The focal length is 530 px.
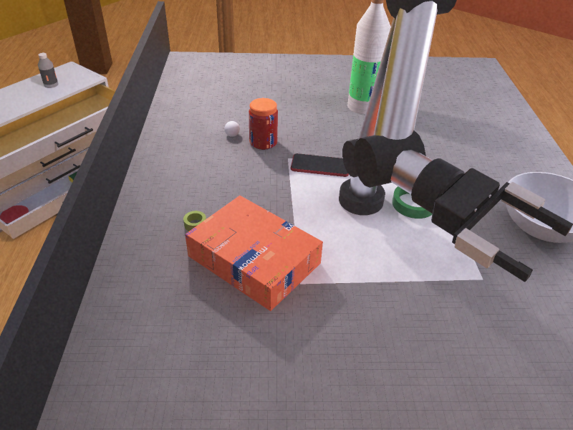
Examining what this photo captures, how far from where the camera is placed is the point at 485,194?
28.31 inches

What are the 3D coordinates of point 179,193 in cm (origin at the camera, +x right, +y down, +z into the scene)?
(-24.3, -5.0, 119.3)

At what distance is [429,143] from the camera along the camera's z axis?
137.4cm

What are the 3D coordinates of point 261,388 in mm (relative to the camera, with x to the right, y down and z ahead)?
(-40, 275, 833)

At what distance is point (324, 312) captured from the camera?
3.114ft

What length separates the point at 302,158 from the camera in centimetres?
129.3

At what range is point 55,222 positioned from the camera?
875 millimetres

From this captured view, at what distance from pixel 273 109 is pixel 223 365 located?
2.128ft

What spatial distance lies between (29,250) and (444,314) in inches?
69.37

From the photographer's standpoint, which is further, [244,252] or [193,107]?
[193,107]

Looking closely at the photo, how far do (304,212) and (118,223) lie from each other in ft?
1.308

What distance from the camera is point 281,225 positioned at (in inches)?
40.54

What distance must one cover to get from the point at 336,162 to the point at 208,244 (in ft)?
1.457

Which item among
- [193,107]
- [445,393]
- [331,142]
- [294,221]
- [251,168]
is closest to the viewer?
[445,393]

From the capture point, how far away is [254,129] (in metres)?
1.293

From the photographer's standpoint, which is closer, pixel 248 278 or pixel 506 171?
pixel 248 278

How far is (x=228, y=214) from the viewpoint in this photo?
3.442 feet
